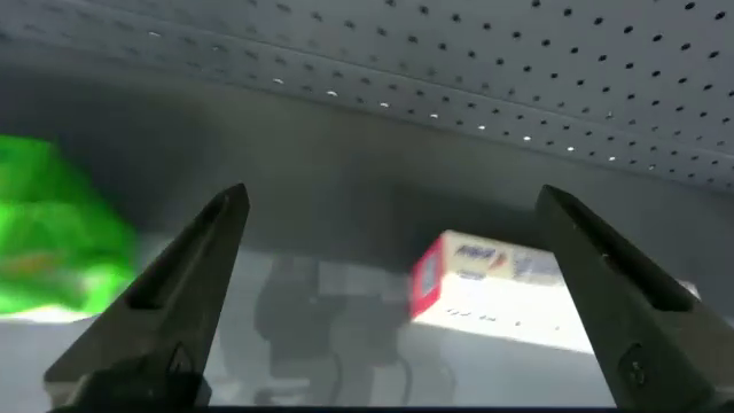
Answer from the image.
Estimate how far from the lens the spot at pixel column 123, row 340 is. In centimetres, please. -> 7.0 cm.
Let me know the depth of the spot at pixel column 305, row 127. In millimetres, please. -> 339 mm.
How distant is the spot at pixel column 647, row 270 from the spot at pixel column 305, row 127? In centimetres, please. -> 29.4 cm.
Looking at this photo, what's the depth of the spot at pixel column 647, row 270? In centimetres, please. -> 8.5 cm.
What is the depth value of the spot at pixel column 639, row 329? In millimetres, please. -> 78 mm.
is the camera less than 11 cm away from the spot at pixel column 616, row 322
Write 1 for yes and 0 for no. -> 1
